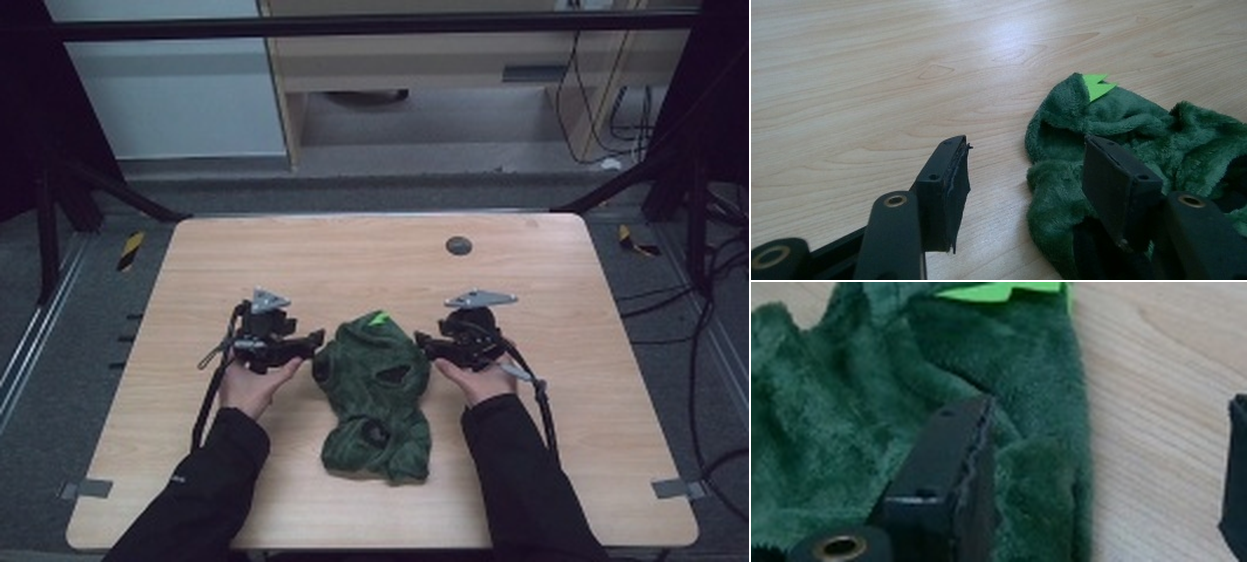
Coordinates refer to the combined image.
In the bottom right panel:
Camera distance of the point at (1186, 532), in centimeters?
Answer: 15.9 cm.
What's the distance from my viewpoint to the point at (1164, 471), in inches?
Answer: 6.7 in.
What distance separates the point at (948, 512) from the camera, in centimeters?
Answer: 7.3 cm.
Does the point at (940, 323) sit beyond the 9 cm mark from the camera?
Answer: Yes.
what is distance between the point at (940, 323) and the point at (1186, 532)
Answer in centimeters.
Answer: 9.4 cm.
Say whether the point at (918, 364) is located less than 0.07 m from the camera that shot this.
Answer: No.
